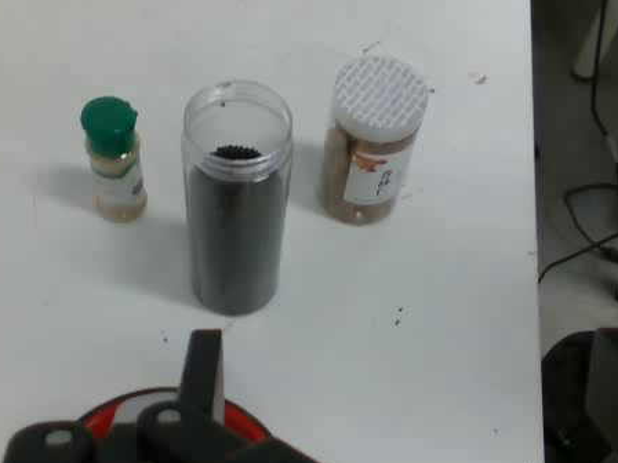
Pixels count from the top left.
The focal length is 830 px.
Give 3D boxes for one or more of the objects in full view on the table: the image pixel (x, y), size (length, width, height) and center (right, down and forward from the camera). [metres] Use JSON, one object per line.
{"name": "clear jar with black grains", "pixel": [237, 142], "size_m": [0.060, 0.059, 0.176], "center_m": [-0.046, -0.009, 0.534]}
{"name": "spice jar with white lid", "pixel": [380, 104], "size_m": [0.063, 0.060, 0.116], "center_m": [0.042, -0.060, 0.611]}
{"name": "small bottle with green cap", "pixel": [112, 141], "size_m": [0.036, 0.036, 0.101], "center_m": [-0.137, -0.047, 0.594]}

